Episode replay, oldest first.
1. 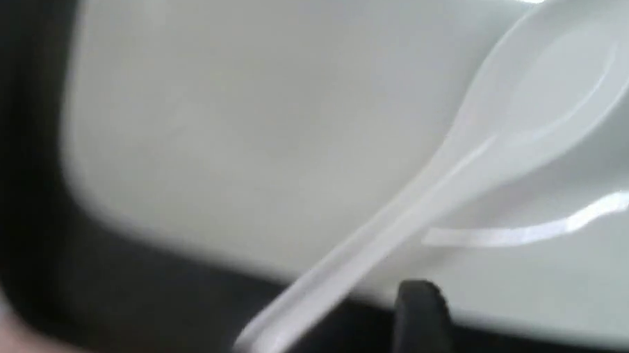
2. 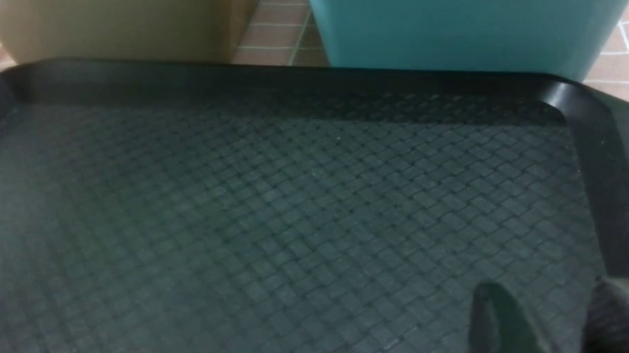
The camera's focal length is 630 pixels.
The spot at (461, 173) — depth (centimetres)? 35.7
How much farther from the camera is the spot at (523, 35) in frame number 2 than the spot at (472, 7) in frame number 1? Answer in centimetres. 17.1
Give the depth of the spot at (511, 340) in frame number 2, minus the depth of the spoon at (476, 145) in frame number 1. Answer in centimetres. -13.2
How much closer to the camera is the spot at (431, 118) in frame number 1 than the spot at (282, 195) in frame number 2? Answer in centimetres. 12.8
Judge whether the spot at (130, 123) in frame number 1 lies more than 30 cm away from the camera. Nope.
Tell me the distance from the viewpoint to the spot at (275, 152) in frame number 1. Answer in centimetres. 23.6
